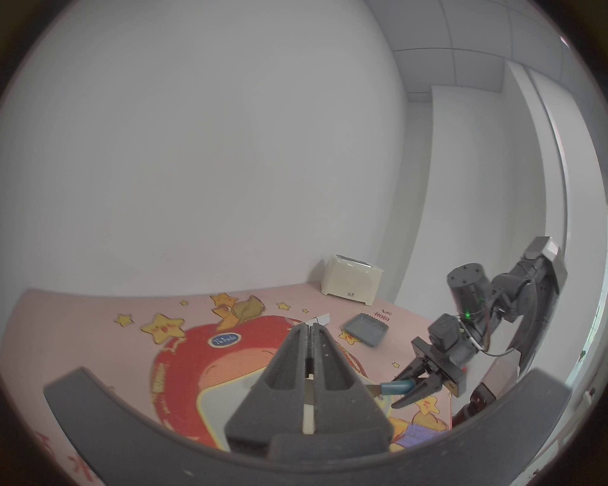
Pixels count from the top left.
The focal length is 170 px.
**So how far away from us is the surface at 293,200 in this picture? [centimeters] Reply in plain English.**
54.6 centimeters, roughly.

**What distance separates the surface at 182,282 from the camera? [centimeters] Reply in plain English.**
Its depth is about 33.6 centimeters.

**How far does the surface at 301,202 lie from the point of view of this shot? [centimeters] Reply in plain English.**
Estimated at 57.7 centimeters.

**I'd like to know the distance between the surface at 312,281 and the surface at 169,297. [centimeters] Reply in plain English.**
About 57.8 centimeters apart.

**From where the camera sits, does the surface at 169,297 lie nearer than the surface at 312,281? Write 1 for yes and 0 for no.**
1

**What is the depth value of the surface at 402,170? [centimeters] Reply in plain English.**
Close to 153.8 centimeters.

